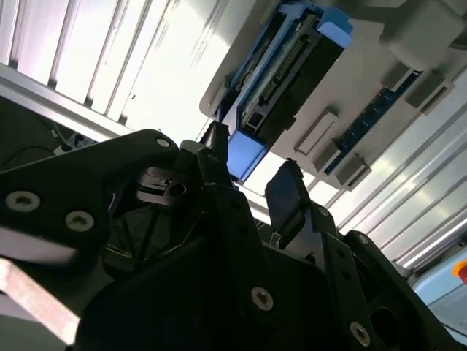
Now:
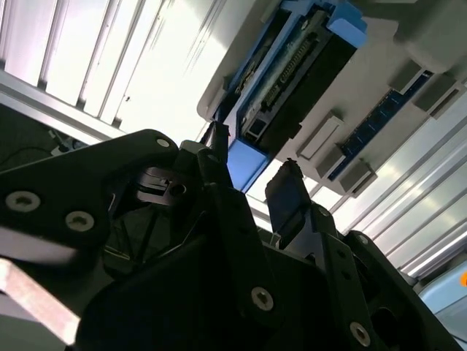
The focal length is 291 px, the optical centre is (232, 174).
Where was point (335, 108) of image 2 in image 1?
[330, 105]
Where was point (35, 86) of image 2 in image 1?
[45, 85]
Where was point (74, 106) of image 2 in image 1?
[82, 104]
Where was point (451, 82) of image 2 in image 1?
[440, 80]
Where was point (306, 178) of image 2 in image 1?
[304, 173]
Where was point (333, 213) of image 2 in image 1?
[329, 207]
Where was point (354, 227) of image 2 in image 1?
[351, 222]
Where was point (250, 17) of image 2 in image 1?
[250, 19]
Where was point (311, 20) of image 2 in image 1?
[303, 23]
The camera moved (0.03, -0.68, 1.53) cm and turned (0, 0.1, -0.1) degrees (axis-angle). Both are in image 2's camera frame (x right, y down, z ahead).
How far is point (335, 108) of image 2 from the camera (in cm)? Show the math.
In image 1: (330, 105)
Lens distortion: small
With the camera's turn undone = (330, 105) rotated by (0, -0.1, 0.1) degrees = (330, 105)
Disparity in x = 330 - 335 = -5 px, too small to triangulate
Depth by eye ~ 29.3 cm
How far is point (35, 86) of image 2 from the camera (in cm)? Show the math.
In image 1: (45, 85)
Lens distortion: small
With the camera's turn undone = (45, 85) rotated by (0, -0.1, 0.1) degrees = (44, 85)
Disparity in x = 44 - 35 = 9 px, too small to triangulate
Depth by eye ~ 29.2 cm
